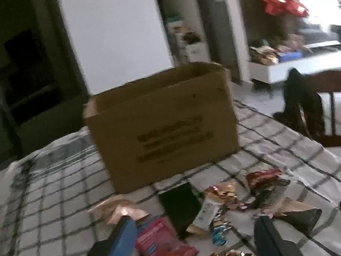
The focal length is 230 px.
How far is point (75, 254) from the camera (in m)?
0.291
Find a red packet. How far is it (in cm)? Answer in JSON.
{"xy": [165, 251], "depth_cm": 25.5}
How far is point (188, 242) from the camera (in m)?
0.277
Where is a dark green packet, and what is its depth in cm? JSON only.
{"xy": [182, 206], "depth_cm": 32.5}
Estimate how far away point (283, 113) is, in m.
0.592
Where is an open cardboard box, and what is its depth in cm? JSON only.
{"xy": [160, 124], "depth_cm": 33.8}
